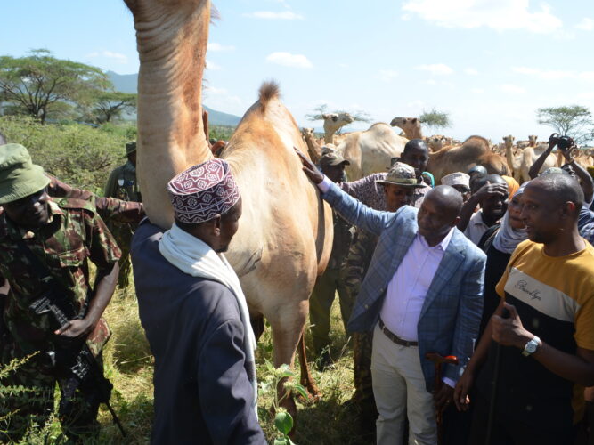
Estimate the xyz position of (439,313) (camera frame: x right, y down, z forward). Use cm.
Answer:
(86, 55, 300)

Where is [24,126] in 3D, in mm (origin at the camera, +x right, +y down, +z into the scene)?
(-6253, -2197, 11012)

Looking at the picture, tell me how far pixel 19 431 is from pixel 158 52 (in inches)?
90.0

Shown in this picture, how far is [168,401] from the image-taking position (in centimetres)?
181

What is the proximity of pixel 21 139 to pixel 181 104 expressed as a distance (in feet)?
31.1

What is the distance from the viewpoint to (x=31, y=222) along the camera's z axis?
261 centimetres

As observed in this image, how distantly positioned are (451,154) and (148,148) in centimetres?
1286

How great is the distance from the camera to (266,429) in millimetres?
2837

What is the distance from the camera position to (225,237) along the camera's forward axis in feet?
6.33

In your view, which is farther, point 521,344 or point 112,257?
point 112,257

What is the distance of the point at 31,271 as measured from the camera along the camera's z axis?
104 inches

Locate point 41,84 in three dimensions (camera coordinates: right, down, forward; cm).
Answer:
(-1644, -891, 3091)

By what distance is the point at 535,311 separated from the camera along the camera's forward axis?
8.29 ft

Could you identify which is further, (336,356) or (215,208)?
(336,356)

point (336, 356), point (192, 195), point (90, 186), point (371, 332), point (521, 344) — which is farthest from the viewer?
point (90, 186)

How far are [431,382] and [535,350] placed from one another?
2.66 feet

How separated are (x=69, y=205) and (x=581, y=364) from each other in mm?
2777

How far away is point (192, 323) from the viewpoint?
169cm

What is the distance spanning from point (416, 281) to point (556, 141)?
466 centimetres

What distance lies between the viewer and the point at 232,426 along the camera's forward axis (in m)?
1.63

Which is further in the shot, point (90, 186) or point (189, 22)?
point (90, 186)

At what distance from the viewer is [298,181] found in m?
3.72

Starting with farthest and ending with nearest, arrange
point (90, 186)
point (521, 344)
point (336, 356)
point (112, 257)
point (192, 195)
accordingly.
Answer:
1. point (90, 186)
2. point (336, 356)
3. point (112, 257)
4. point (521, 344)
5. point (192, 195)
